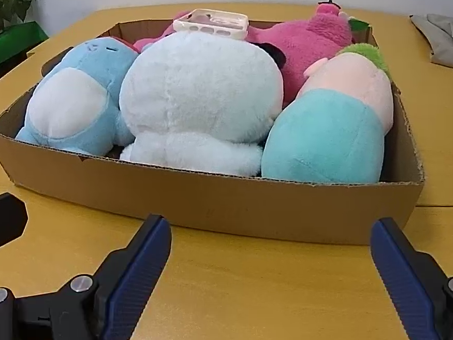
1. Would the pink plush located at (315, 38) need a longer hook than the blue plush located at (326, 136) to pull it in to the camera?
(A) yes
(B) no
A
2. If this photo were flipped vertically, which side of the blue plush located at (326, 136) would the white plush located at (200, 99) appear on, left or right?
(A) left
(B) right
A
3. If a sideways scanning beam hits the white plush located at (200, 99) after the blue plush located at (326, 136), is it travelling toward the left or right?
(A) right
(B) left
B
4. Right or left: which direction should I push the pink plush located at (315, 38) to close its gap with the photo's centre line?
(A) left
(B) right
A
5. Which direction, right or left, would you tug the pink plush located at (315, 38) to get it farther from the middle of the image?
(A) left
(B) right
B
